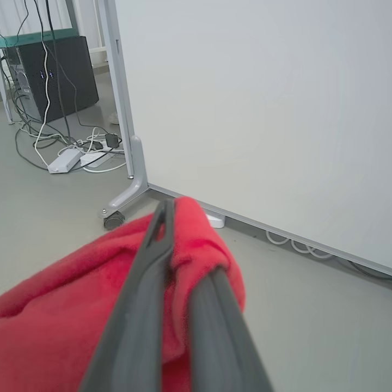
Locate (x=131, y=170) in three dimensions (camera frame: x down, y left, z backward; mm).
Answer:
(-99, 258, -1049)

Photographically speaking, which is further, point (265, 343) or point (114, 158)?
point (114, 158)

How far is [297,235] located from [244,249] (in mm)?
146

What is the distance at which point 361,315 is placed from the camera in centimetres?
58.2

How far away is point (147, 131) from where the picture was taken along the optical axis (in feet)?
2.512

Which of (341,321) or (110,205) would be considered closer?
(341,321)

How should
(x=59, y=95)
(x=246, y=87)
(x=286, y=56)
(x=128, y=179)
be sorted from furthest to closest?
(x=59, y=95), (x=128, y=179), (x=246, y=87), (x=286, y=56)

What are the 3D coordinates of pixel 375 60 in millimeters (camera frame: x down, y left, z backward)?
(-213, -282, -425)

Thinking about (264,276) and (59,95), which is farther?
(59,95)

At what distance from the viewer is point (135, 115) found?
0.763 m

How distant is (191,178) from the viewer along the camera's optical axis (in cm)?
76.4

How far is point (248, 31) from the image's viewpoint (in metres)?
0.498

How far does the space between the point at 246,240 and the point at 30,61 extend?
1.494 metres

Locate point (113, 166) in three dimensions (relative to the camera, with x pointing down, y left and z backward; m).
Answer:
(-0.131, 0.363, -1.157)

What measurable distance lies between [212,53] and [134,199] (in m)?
0.554

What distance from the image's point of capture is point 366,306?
1.971 feet

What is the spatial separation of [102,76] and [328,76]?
231.0 cm

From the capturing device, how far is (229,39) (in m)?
0.523

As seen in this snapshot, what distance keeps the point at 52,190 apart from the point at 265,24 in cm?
90.3

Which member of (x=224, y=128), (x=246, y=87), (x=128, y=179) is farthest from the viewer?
(x=128, y=179)

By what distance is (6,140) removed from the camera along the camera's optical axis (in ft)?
4.689

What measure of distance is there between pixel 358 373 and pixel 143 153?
729mm

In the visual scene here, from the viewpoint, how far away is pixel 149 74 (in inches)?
26.23
